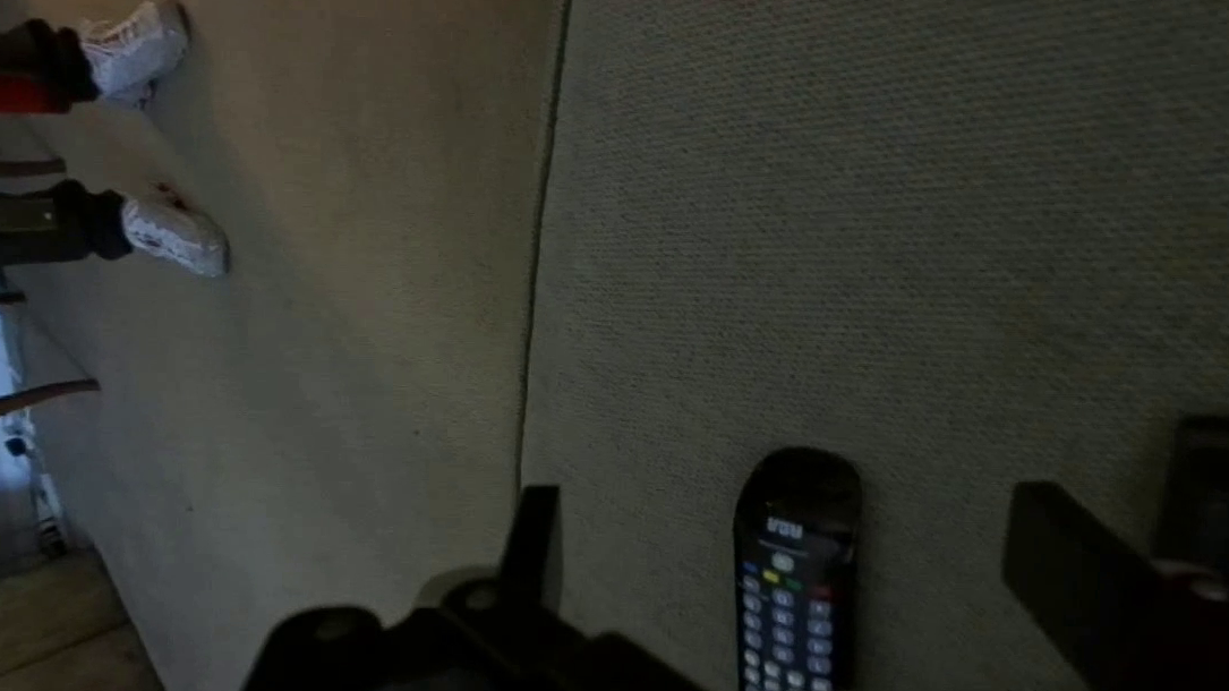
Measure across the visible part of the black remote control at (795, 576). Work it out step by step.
Physical size ~ 4.8 cm
Endpoints: (734, 576), (859, 576)
Apparent size = 859 - 734 = 125 px
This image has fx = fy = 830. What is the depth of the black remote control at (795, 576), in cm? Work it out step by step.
Depth = focal length * physical size / apparent size = 830 * 4.8 / 125 = 31.9 cm
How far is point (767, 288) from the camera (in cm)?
31.4
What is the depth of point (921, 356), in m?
0.284
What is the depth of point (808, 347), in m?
0.311
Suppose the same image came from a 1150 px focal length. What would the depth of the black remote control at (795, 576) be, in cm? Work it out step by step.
Depth = focal length * physical size / apparent size = 1150 * 4.8 / 125 = 44.2 cm
